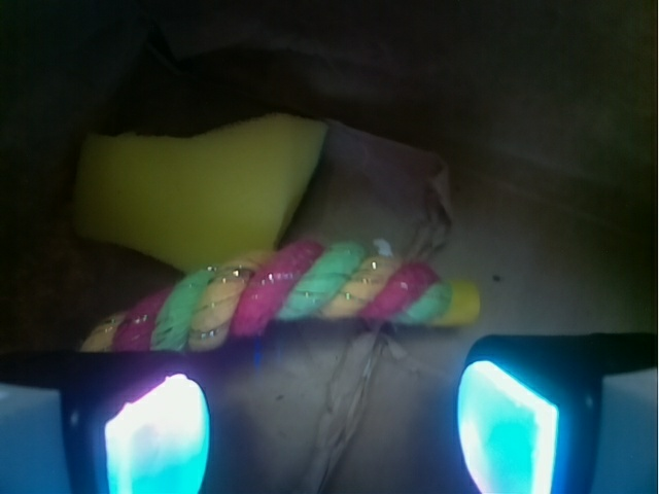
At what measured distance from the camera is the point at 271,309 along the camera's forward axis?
7.7cm

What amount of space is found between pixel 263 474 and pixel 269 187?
0.288 ft

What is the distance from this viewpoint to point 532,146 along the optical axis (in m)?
0.107

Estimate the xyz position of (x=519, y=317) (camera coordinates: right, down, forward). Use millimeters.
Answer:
(68, 22, 109)

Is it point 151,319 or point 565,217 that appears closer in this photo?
point 151,319

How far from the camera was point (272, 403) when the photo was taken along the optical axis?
106 mm

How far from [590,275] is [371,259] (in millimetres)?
84

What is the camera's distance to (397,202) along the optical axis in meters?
0.117

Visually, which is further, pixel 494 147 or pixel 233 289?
pixel 494 147

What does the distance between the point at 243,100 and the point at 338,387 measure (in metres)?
0.104

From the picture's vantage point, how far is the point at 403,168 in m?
0.117

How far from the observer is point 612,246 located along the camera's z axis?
110mm

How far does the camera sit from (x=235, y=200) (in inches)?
3.41

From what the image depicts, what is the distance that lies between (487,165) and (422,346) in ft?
0.213

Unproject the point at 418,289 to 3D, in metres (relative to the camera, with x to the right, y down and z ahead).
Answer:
(0.028, 0.010, 0.090)

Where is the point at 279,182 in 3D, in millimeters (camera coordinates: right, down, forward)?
(-9, -18, 89)

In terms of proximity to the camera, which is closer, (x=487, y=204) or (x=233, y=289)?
(x=233, y=289)

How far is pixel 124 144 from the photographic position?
88 millimetres

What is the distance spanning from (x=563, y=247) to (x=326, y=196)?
0.084 metres

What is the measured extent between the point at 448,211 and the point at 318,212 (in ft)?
0.146

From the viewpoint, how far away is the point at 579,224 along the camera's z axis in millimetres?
112
